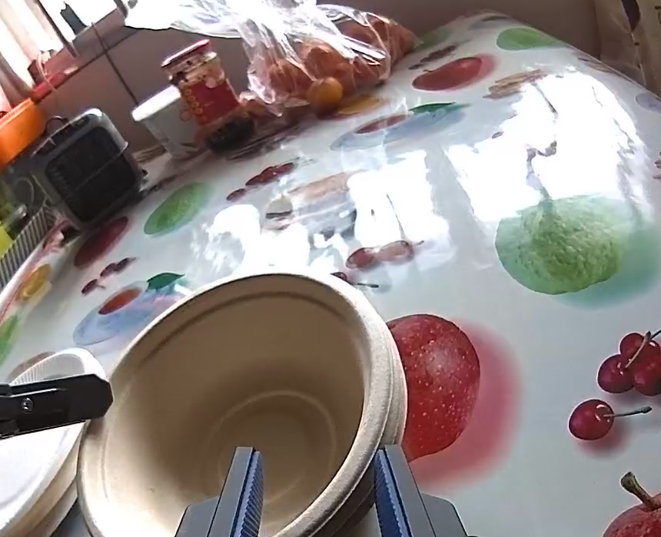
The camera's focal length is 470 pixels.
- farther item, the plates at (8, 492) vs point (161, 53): point (161, 53)
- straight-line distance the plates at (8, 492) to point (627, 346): 36.1 cm
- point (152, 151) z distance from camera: 73.0 cm
